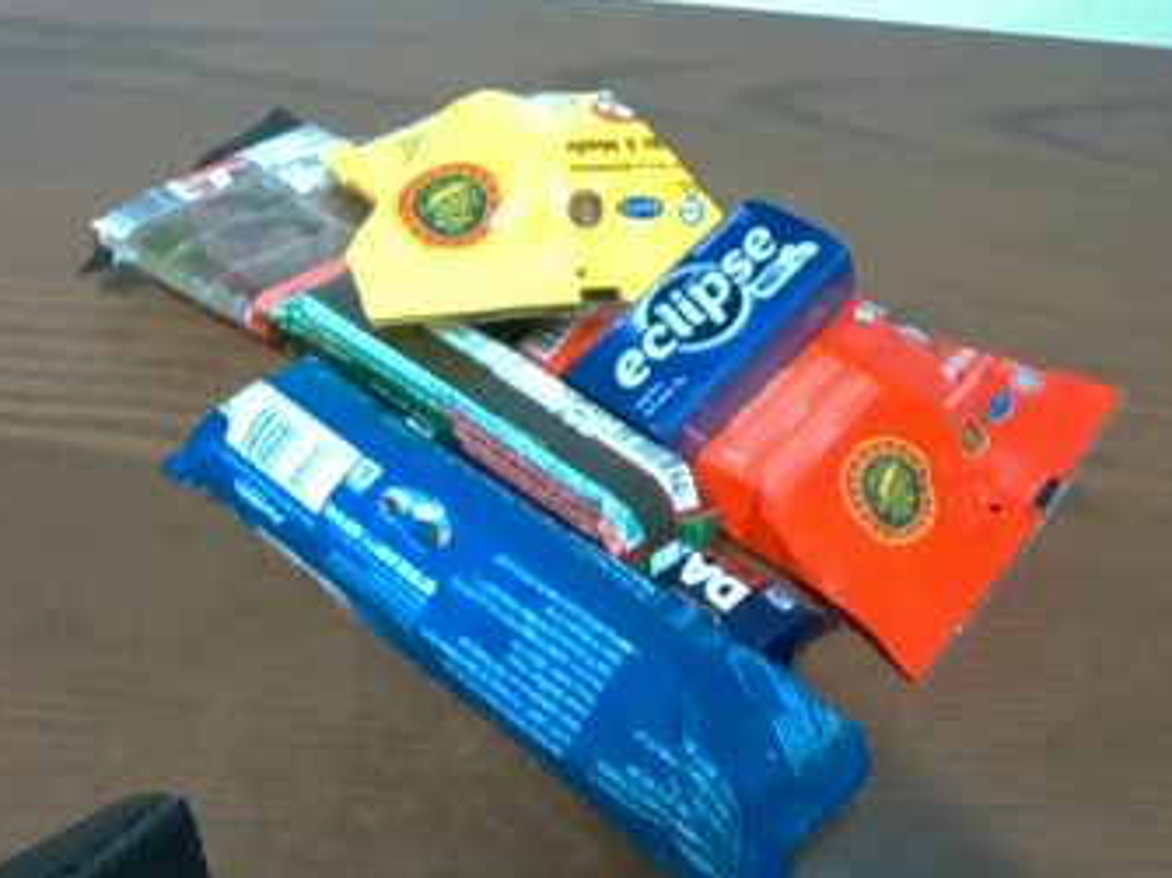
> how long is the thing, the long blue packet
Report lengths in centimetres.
16.5 cm
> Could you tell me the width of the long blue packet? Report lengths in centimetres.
4.1 cm
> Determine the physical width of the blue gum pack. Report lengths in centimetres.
3.9 cm
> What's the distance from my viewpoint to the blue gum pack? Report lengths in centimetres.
30.1 cm
